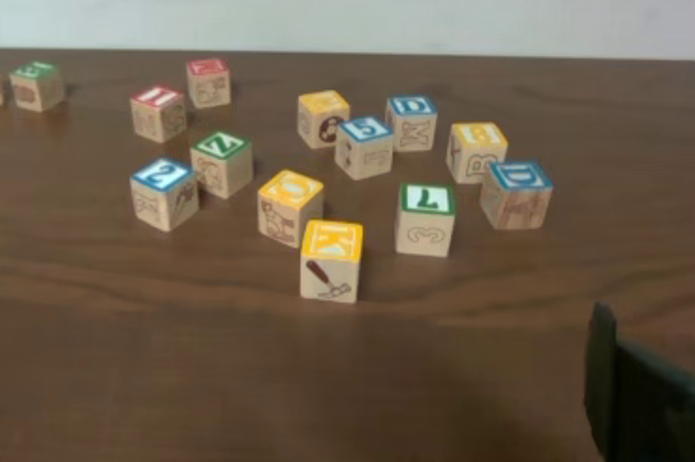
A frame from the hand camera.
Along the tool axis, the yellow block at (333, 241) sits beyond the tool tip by 20.5 cm.
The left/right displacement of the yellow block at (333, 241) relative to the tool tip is 3.3 cm to the right.
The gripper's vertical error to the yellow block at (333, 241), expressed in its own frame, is 8.7 cm down.
